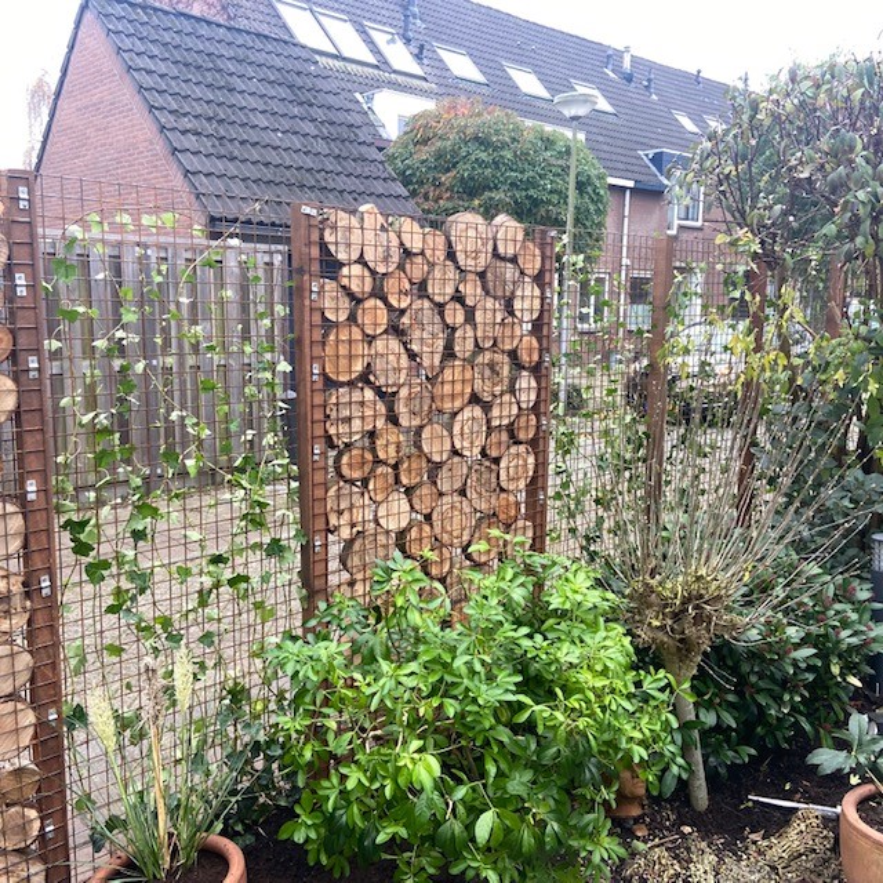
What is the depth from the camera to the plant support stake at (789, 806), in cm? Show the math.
Opposite edges: (748, 801), (840, 813)
Real span parallel to the image plane: about 33.1 cm
Span in the image = sqrt((840 - 748)^2 + (813 - 801)^2) = 93 px
Focal length: about 870 px
Distance = focal length * real span / span in the image = 870 * 33.1 / 93 = 309.6 cm
